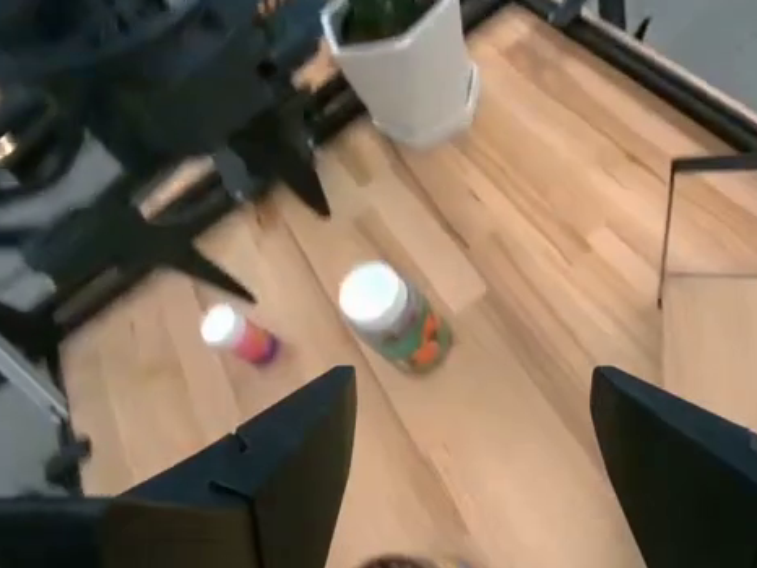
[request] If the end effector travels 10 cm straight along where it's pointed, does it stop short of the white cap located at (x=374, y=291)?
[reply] yes
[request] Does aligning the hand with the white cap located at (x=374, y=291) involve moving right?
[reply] no
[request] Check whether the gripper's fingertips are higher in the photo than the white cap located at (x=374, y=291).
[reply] no
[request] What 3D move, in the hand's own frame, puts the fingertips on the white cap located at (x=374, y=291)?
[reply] 5.2 cm to the left; 7.9 cm down; 27.7 cm forward
